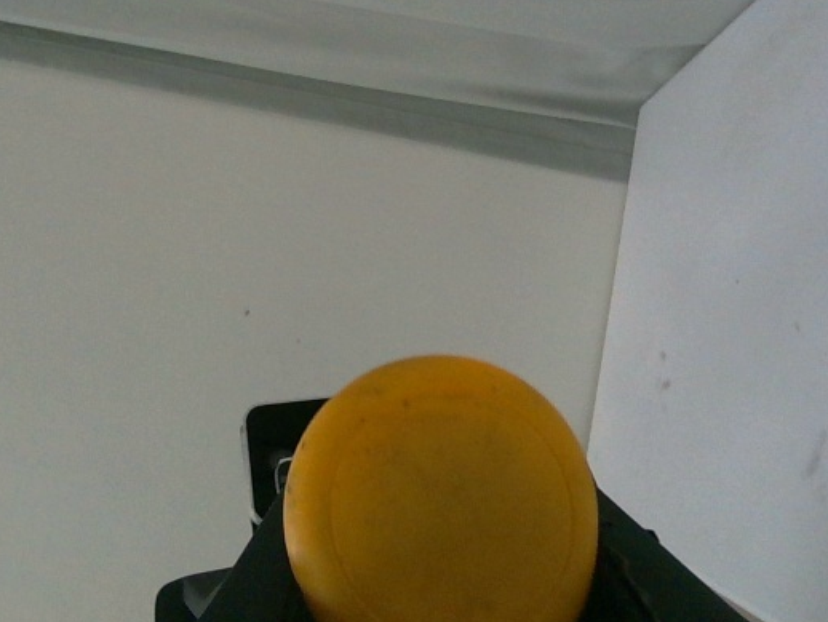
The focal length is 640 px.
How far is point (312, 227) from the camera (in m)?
0.766
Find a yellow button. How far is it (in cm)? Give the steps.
Location: (440, 517)
Edge pixels: (285, 523), (597, 523)
Size in pixels = 597 - 285 = 312 px
Real size: about 3.4 cm
Depth = focal length * real size / size in pixels = 640 * 3.4 / 312 = 7.0 cm
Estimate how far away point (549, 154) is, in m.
0.772
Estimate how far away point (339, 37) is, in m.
0.674
